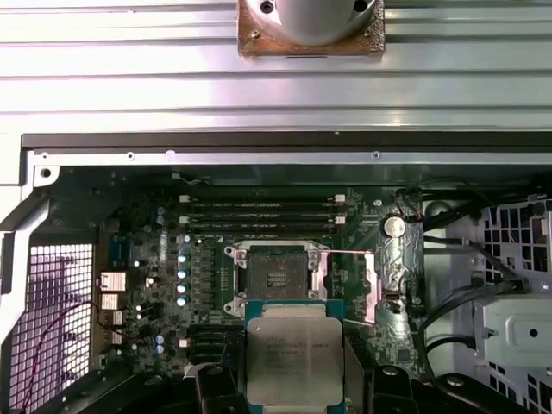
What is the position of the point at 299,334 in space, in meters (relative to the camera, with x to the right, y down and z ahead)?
(0.011, 0.055, 0.151)

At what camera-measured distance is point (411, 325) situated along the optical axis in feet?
1.07

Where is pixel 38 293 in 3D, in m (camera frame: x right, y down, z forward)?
(-0.163, 0.057, 0.234)

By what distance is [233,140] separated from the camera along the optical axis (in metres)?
0.19

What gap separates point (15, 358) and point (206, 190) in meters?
0.20

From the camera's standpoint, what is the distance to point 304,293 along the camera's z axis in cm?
32.8

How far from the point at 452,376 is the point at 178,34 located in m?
0.40

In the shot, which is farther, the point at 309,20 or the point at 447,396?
the point at 309,20

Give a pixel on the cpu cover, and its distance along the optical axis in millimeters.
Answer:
(370, 289), 331 millimeters

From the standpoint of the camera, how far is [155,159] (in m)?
0.19

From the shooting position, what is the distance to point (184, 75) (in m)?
0.37

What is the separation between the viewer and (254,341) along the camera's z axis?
5.99 inches

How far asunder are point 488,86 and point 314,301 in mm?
336

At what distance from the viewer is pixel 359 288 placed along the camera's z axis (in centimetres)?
33.1

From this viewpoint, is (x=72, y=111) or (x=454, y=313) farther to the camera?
(x=72, y=111)

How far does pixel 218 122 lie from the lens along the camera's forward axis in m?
0.36

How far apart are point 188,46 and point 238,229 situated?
209mm

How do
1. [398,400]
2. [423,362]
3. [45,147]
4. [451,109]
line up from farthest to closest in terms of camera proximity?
[451,109] → [423,362] → [45,147] → [398,400]
